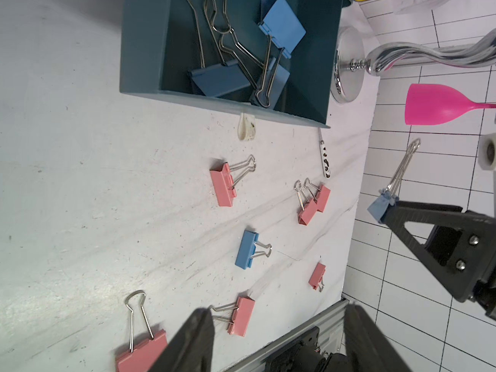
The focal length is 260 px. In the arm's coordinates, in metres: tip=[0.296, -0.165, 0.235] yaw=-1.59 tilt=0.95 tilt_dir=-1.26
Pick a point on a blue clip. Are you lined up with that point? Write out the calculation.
Blue clip: pixel (280, 24)
Going straight down, the gripper lands at: (74, 202)
Error right in the picture ≈ 0.163 m
Error up in the picture ≈ 0.151 m
Picture right, in the arm's axes = (cos(yaw), sin(yaw)) = (cos(-1.59), sin(-1.59)) = (-0.019, -1.000)
Picture up, in the arm's axes = (-sin(yaw), cos(yaw)) = (1.000, -0.019)
Move = error right × picture right + error up × picture up = 0.163 × (-0.019, -1.000) + 0.151 × (1.000, -0.019) = (0.148, -0.166) m
New position = tip + move = (0.296, -0.165) + (0.148, -0.166) = (0.444, -0.331) m
Length of the move = √(0.148² + (-0.166)²) = 0.222 m
Lined up (within 0.02 m)? 0.222 ≥ 0.02, so no
